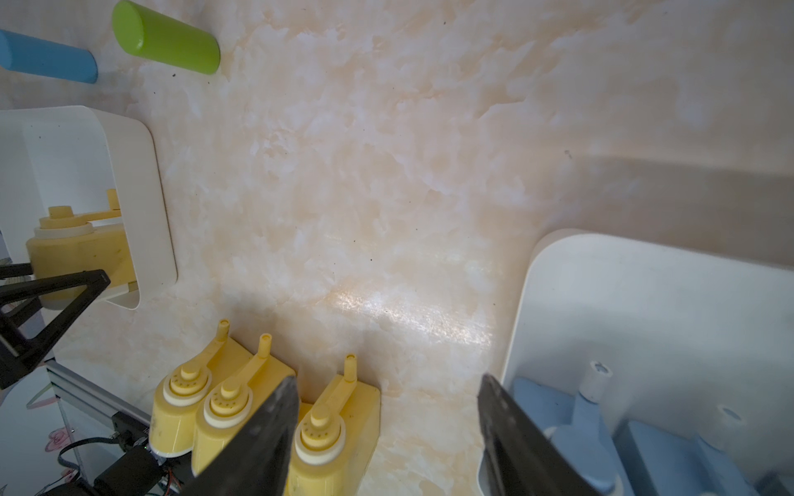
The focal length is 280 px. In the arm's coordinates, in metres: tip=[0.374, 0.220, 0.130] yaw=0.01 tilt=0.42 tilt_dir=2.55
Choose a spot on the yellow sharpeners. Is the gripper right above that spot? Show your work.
Yellow sharpeners: at (223, 412)
Where the gripper would land: (445, 275)
Gap right in the picture ≈ -0.153 m
Gap up in the picture ≈ -0.100 m
Picture right, in the arm's axes = (cos(yaw), sin(yaw)) = (cos(0.01), sin(0.01)) = (1.000, 0.010)
Picture up, in the arm's axes = (-sin(yaw), cos(yaw)) = (-0.010, 1.000)
Move = gap right * picture right + gap up * picture up = -0.153 * (1.000, 0.010) + (-0.100) * (-0.010, 1.000) = (-0.152, -0.102) m
Goal = tip + move = (0.374, 0.220) + (-0.152, -0.102) = (0.222, 0.118) m
Distance to move = sqrt((-0.152)^2 + (-0.102)^2) = 0.183 m
Lined up (within 0.02 m)? 0.183 >= 0.02, so no
